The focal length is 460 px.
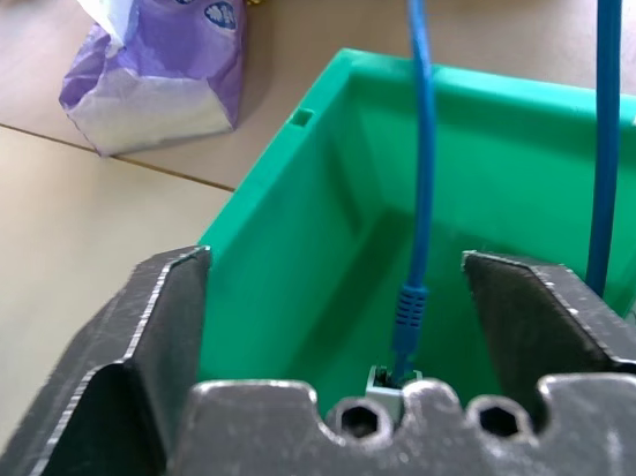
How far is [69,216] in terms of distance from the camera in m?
0.280

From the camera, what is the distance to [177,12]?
0.284m

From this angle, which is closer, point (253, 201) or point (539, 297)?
point (539, 297)

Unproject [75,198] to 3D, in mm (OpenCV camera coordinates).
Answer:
(-154, -25, 287)

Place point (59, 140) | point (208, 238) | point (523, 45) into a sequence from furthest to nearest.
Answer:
point (59, 140) > point (523, 45) > point (208, 238)

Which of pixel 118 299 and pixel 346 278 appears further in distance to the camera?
pixel 346 278

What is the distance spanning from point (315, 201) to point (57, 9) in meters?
0.443

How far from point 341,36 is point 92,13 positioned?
0.147m

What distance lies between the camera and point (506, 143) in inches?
5.68

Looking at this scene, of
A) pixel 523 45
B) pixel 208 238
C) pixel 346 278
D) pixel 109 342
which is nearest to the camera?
pixel 109 342

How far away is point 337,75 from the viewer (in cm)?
15.7

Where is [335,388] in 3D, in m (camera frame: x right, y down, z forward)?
(0.007, 0.058, 0.175)

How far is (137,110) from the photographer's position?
0.869 ft

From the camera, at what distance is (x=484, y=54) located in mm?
255

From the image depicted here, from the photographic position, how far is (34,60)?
40.9 centimetres

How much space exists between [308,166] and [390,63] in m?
0.043

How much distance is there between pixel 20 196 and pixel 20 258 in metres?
0.058

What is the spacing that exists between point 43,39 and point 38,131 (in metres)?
0.143

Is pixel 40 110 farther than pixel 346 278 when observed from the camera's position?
Yes

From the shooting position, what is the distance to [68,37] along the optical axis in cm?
41.4

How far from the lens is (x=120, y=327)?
0.063 meters

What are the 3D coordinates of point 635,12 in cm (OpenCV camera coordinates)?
(16.4, -11.7, 24.4)

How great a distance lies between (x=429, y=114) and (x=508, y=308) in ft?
0.259
